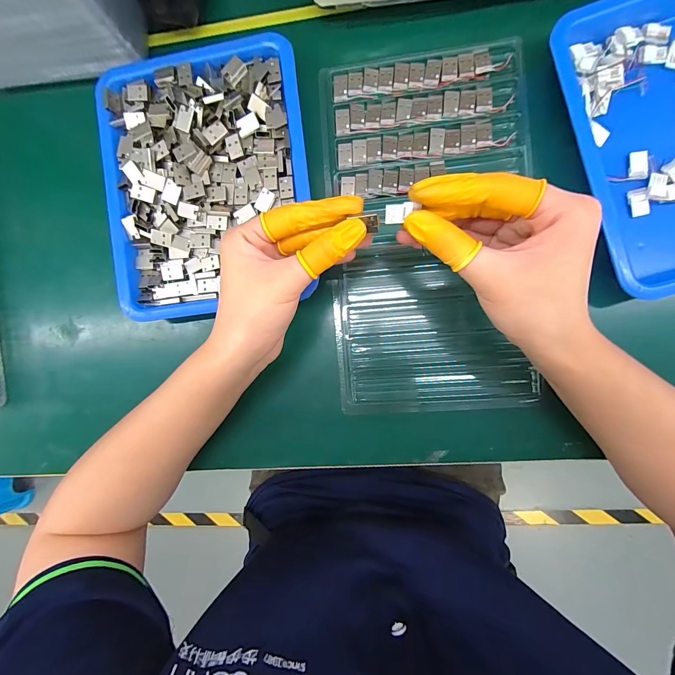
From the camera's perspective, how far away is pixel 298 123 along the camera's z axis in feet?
0.844

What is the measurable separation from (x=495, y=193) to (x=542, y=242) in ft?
0.114

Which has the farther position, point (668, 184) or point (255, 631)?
point (668, 184)

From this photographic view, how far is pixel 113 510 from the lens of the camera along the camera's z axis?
24.1 centimetres

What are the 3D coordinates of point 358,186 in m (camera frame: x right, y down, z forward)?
(0.017, -0.126, 0.272)

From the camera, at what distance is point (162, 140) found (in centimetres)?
26.3

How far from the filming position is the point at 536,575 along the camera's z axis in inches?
37.51

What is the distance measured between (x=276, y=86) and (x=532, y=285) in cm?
25.4

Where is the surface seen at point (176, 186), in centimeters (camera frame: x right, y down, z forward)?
(-13.5, -12.6, 26.7)

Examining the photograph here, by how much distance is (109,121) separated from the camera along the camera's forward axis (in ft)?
0.889

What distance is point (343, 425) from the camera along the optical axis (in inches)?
11.01

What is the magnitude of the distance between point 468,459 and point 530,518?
0.975 m

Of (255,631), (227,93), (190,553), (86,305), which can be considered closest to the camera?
(255,631)

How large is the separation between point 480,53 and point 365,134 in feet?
0.355

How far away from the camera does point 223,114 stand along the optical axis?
0.848 feet

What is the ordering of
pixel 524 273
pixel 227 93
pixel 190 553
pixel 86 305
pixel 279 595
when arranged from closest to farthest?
pixel 524 273 < pixel 279 595 < pixel 227 93 < pixel 86 305 < pixel 190 553

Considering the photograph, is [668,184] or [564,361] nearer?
[564,361]

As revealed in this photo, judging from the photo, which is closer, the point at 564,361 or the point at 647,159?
the point at 564,361

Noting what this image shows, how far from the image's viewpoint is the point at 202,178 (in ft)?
0.887

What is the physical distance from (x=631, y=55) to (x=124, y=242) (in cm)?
42.7

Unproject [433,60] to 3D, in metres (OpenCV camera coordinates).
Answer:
(0.078, -0.225, 0.266)

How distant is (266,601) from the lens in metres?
0.227

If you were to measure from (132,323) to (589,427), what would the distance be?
1.247 feet
